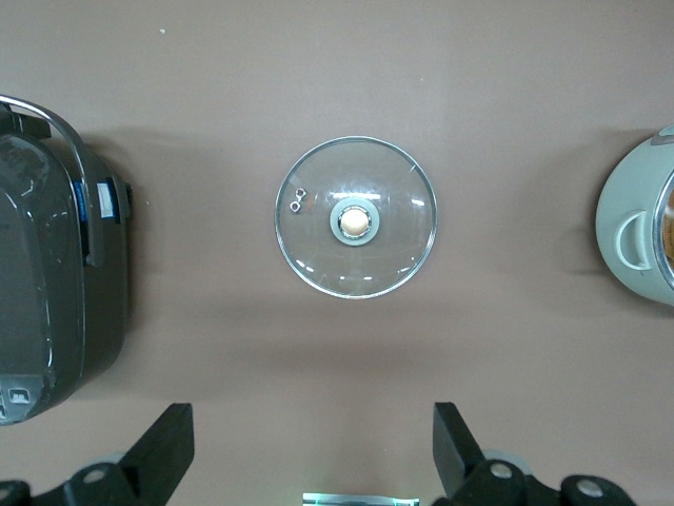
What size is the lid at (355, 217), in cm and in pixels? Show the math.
Actual size ~ 23.9 cm
Edges: (275, 217), (436, 217)
Size in pixels = 436 - 275 = 161 px
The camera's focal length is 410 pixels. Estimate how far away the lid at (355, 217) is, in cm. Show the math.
Distance from the camera = focal length * actual size / size in pixels = 410 * 23.9 / 161 = 60.9 cm
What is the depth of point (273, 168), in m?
0.600
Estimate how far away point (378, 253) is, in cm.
61.4
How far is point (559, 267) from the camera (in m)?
0.609
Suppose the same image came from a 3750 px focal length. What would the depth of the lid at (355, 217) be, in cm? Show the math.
Distance from the camera = focal length * actual size / size in pixels = 3750 * 23.9 / 161 = 556.7 cm
